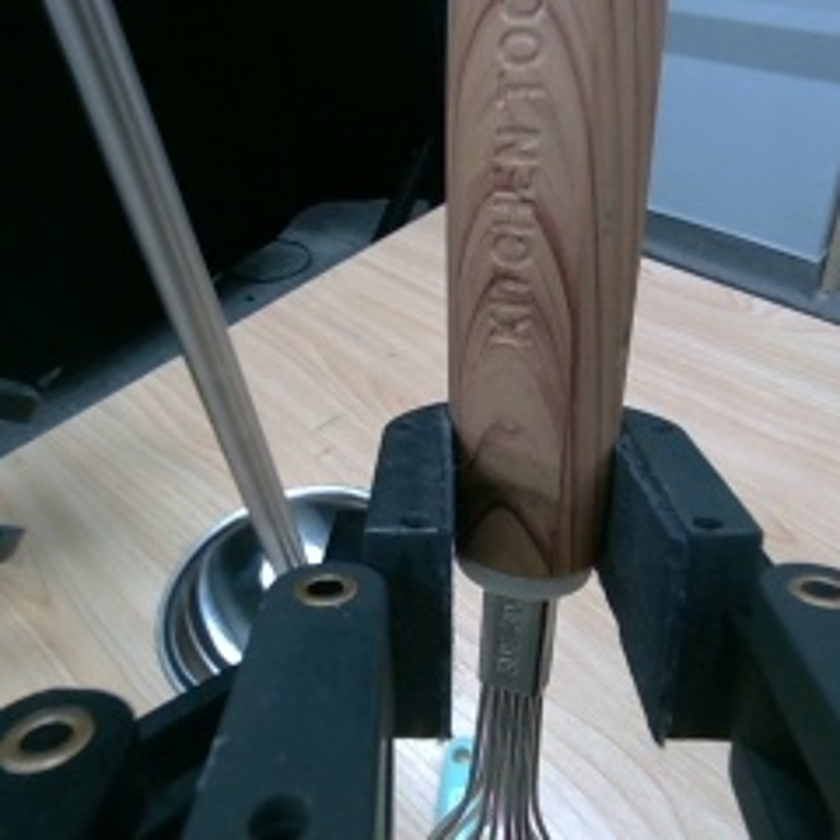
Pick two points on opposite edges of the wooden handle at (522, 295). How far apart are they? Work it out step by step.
True size ≈ 2.1 cm
Edge pixels: (449, 295), (631, 295)
Size in the image = 631 - 449 = 182 px
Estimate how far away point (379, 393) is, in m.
0.51
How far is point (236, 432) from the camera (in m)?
0.31
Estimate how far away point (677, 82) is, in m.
1.48
